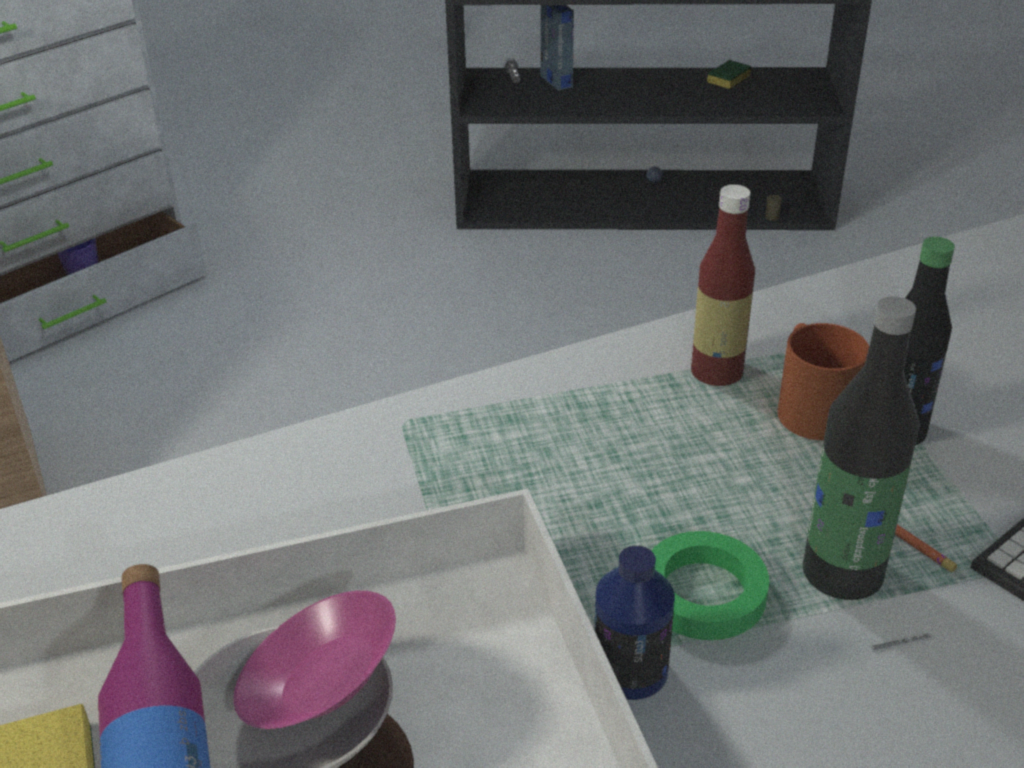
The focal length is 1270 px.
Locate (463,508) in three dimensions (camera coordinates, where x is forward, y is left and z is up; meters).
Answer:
(1.172, 0.045, -0.115)

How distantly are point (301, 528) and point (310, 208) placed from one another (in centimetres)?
192.7

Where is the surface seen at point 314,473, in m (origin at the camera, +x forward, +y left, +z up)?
(1.326, 0.206, -0.093)

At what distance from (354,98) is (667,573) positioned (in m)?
2.63

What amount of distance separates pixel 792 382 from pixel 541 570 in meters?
0.36

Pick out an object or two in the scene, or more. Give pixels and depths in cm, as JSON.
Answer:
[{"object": "plate", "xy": [315, 660], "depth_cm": 105.7}, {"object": "bottle", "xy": [636, 622], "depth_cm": 102.8}]

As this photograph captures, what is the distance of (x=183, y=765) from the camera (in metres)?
0.89

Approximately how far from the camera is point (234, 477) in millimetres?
1323

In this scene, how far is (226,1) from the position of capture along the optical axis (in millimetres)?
4176

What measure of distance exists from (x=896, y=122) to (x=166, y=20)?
2.28 m

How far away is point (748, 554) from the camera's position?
118.8 cm

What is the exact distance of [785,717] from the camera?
1.07 meters

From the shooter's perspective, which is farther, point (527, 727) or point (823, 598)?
point (823, 598)

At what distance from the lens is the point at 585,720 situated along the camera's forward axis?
1.07 meters

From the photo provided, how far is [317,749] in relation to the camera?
101.4 cm

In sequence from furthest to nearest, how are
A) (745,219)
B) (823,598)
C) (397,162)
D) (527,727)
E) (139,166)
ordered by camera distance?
(397,162)
(139,166)
(745,219)
(823,598)
(527,727)

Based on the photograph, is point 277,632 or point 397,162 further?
point 397,162

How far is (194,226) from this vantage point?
2.75 meters
